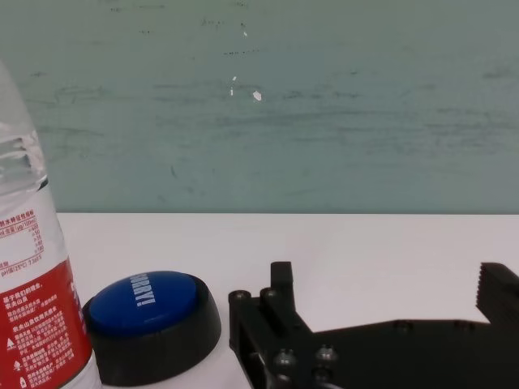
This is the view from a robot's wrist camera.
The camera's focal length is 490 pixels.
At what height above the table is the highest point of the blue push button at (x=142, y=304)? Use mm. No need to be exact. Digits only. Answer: 42
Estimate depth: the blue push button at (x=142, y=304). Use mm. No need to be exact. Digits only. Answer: 286
